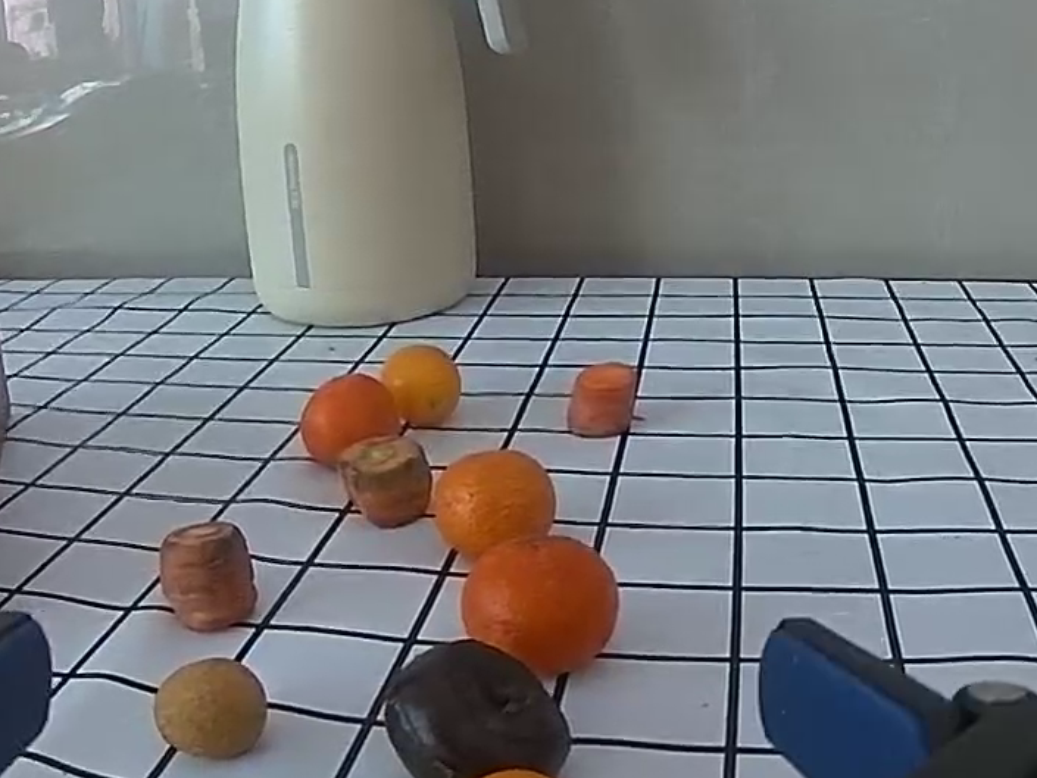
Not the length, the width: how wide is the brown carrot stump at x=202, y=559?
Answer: 28 millimeters
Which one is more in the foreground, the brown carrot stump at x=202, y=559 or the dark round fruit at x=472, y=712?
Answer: the dark round fruit
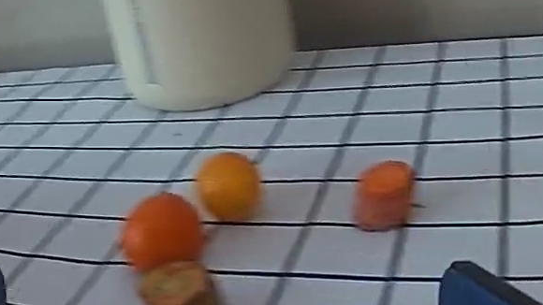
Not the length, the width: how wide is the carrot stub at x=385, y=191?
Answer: 27 millimeters
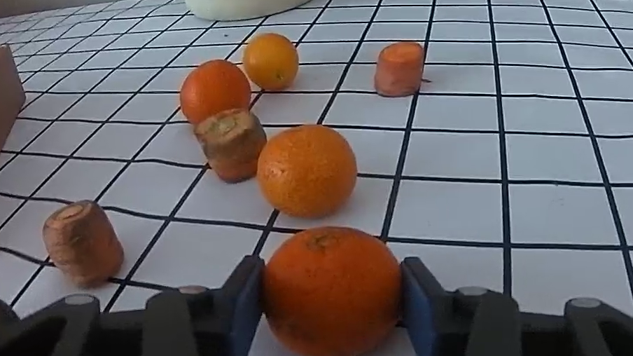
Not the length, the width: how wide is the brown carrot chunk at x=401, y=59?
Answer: 26 millimeters
